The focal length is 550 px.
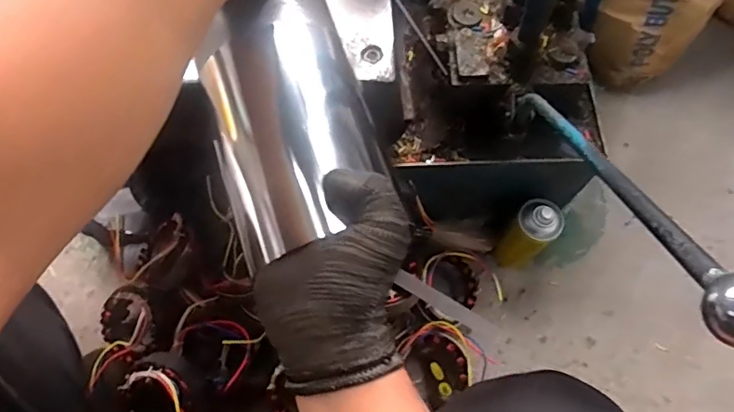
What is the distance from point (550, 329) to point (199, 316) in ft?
1.768

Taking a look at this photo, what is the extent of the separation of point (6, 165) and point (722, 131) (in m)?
1.184

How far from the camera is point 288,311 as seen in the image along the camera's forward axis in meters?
0.315

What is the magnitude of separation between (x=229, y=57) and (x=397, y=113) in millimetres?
257

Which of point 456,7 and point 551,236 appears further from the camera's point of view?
point 551,236

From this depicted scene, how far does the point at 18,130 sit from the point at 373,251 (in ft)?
0.575

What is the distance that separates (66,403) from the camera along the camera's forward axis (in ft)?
1.651

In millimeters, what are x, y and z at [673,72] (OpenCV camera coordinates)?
(593, -258, 1066)

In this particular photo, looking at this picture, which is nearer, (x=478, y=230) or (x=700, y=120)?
(x=478, y=230)

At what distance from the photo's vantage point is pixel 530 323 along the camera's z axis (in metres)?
0.882

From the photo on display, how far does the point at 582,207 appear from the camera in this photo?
0.939m

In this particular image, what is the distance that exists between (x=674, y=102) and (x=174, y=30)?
1042 mm

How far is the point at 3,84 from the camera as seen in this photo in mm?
199

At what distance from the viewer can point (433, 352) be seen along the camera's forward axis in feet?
2.741

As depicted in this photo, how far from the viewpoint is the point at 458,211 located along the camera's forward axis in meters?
0.843

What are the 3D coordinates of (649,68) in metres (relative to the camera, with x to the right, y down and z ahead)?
(0.511, -0.249, 0.993)

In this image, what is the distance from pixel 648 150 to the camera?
38.72 inches

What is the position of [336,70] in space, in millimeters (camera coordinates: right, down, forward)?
(-23, -105, 425)

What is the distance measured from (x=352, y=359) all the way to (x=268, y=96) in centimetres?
19.4

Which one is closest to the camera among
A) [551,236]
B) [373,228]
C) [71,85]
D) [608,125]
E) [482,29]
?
[71,85]

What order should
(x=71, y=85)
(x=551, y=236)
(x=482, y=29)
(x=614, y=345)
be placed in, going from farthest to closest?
(x=614, y=345)
(x=551, y=236)
(x=482, y=29)
(x=71, y=85)

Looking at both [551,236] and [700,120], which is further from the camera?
[700,120]

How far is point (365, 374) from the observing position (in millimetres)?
304
